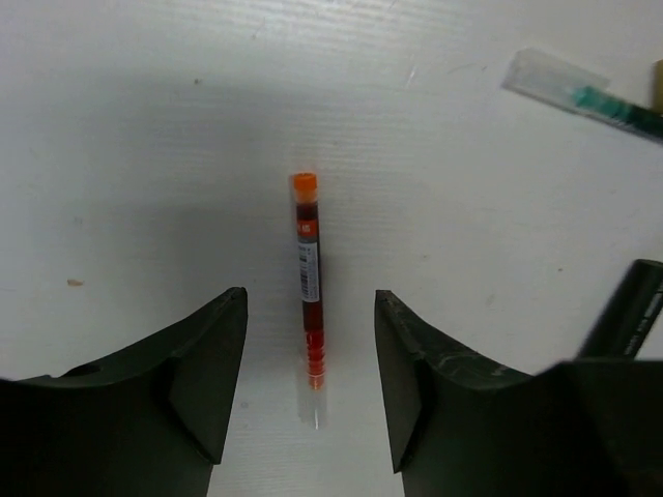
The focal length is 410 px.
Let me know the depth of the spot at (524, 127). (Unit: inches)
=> 6.9
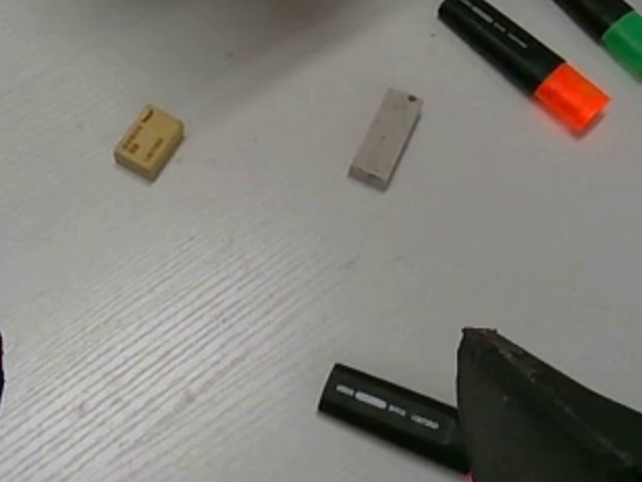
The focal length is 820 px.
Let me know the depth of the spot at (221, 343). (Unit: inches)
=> 15.0
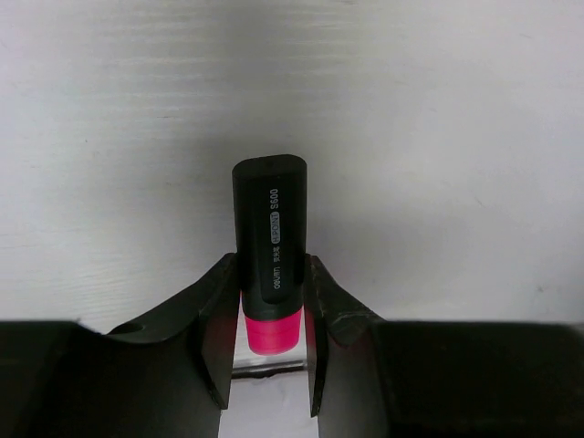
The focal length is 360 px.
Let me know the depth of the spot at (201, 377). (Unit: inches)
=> 3.1
